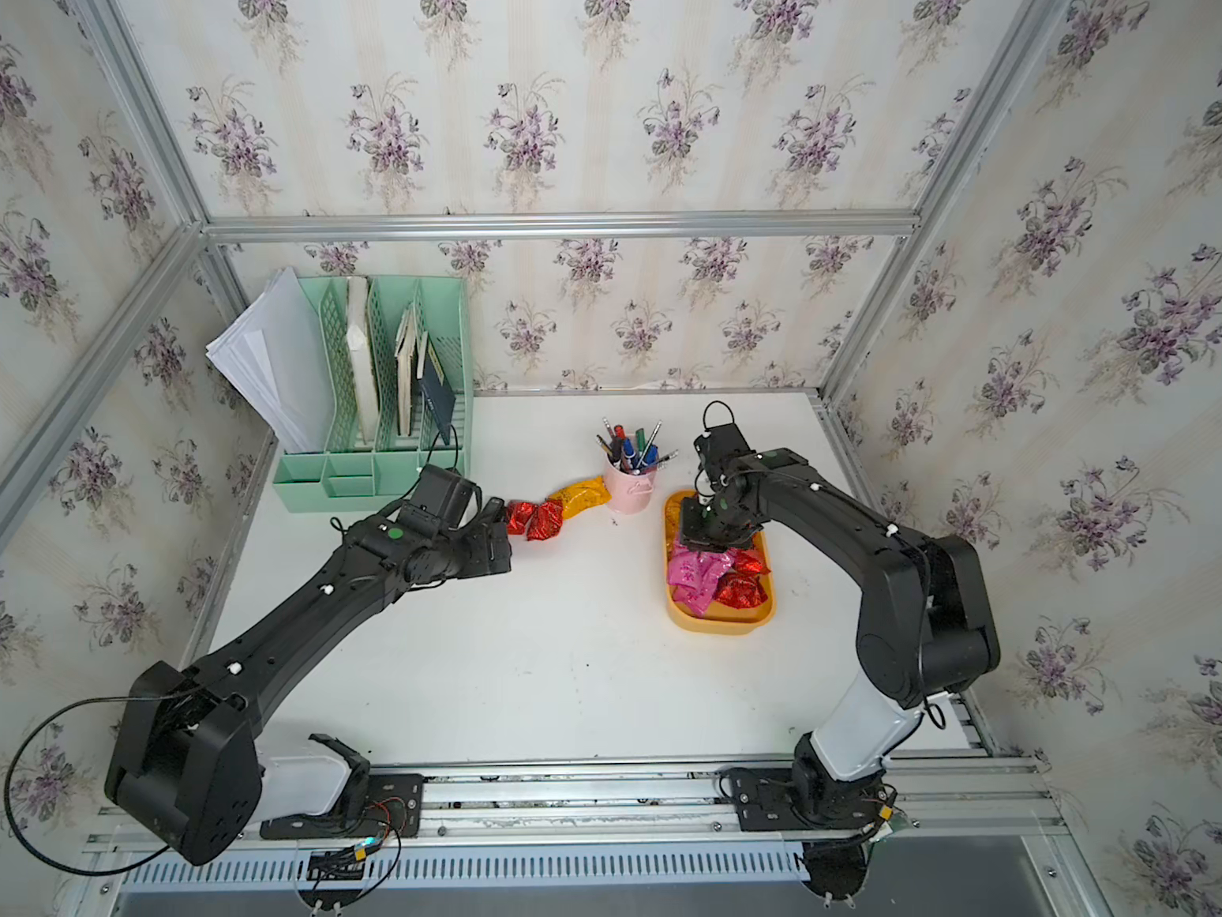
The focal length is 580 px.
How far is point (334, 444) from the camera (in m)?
1.067
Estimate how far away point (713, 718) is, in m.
0.838
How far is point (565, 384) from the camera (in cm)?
126.9
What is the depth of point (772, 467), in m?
0.671
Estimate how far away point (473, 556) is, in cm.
74.1
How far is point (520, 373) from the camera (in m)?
1.243
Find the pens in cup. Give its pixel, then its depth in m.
(639, 456), 1.014 m
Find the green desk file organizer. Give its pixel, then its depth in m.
(396, 358), 0.999 m
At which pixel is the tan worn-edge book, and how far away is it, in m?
(404, 351), 1.001 m
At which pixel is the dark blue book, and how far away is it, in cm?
(435, 384), 112.7 cm
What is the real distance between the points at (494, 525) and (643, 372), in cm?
62.3
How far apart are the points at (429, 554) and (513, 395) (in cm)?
70.3
